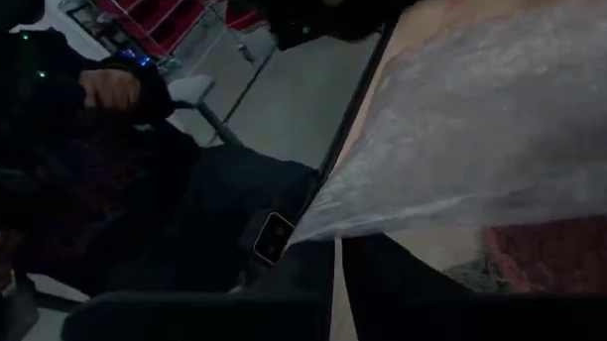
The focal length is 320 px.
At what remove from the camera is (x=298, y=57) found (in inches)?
86.10

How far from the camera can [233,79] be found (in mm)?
2476

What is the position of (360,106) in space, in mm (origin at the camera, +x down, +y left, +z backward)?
(-83, -74, -418)

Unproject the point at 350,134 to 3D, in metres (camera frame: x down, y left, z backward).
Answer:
(-0.044, -0.058, -0.394)

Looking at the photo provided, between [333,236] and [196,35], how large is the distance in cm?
358.3

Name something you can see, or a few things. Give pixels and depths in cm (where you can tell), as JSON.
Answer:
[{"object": "mug", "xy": [554, 254]}, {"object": "bubble wrap", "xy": [326, 224], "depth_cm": 8.9}]

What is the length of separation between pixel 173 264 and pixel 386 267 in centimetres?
60.1

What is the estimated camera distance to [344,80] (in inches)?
65.25

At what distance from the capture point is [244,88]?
227.0cm

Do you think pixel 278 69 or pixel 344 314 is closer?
pixel 344 314

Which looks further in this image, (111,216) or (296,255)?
(111,216)

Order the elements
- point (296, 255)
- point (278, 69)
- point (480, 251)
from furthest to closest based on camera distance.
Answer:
point (278, 69), point (480, 251), point (296, 255)

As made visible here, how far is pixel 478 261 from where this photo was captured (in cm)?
22.6

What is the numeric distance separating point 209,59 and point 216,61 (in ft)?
0.748

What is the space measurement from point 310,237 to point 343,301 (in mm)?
209

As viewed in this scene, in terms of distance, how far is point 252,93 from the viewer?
224.1cm

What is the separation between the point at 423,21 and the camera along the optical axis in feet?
1.456

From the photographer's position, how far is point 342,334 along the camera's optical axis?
9.84 inches
